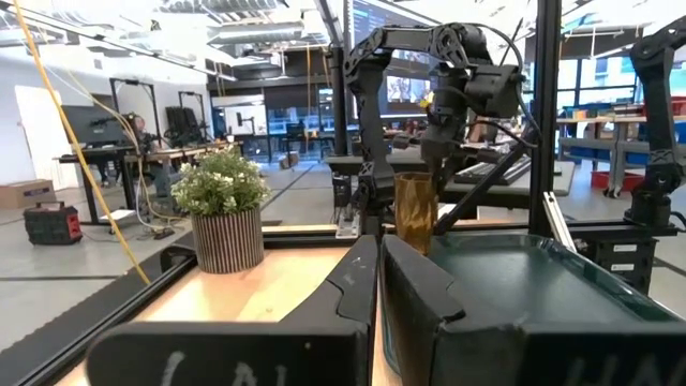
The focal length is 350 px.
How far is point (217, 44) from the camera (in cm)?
539.8
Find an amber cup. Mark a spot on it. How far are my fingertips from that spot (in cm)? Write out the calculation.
Where the fingertips would meet: at (378, 257), depth ≈ 11.0 cm
Amber cup: at (414, 207), depth ≈ 66.0 cm
Forward = object depth - fingertip depth = 66.0 - 11.0 = 55.0 cm
Right of the fingertips ≈ 11.9 cm
Down from the fingertips ≈ 0.1 cm
Distance = √(forward² + right² + down²) = √(55.0² + 11.9² + 0.1²) = 56.3 cm
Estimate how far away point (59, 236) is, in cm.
359.5
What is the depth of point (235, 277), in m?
0.639
